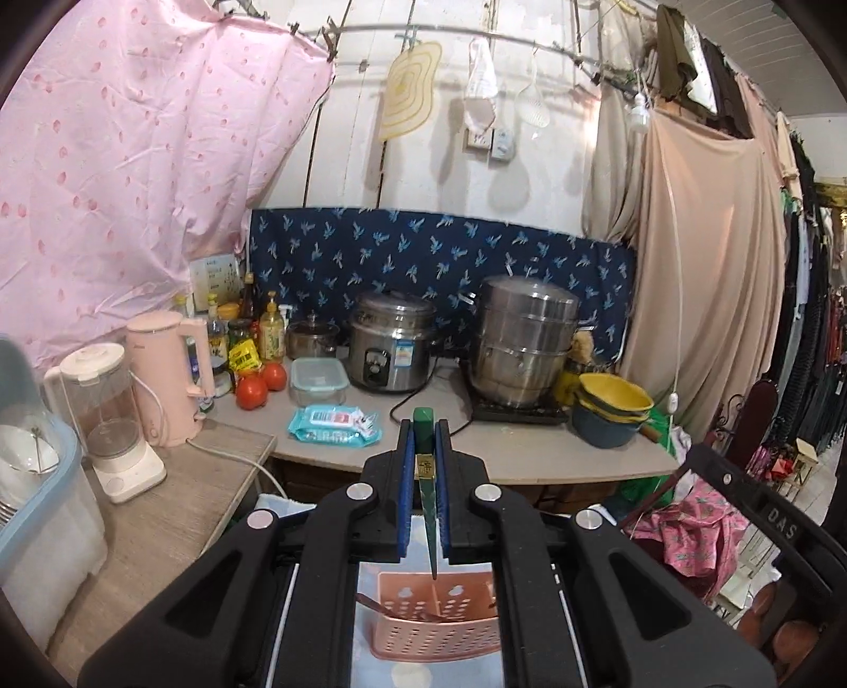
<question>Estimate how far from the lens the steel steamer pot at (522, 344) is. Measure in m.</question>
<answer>About 0.777 meters.</answer>
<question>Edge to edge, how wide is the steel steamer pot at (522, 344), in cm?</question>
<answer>Somewhere near 26.5 centimeters.</answer>
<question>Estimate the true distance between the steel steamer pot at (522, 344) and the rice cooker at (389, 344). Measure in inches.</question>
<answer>Approximately 13.3 inches.</answer>
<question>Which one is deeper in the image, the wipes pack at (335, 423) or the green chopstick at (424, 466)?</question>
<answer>The wipes pack is more distant.</answer>
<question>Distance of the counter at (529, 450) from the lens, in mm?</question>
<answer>730 millimeters or so.</answer>
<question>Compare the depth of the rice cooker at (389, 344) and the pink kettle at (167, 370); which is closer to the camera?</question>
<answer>I'd say the pink kettle.</answer>
